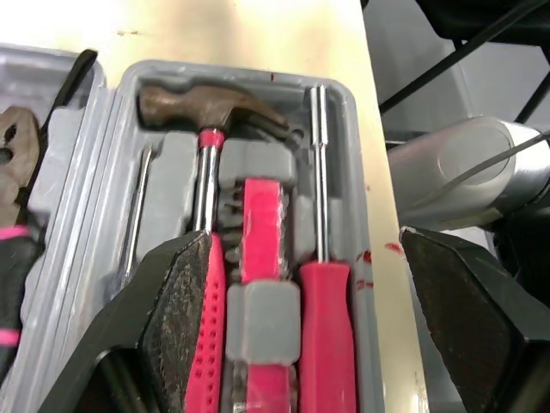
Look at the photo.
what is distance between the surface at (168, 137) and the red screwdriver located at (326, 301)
Roughly 103 mm.
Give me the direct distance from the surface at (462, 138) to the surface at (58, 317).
Roughly 304 mm.
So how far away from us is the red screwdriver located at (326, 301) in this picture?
Roughly 137 mm.
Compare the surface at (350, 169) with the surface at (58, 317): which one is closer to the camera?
The surface at (58, 317).
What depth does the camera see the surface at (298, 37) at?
Roughly 214 mm.
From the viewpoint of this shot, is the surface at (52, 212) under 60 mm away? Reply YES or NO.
NO.
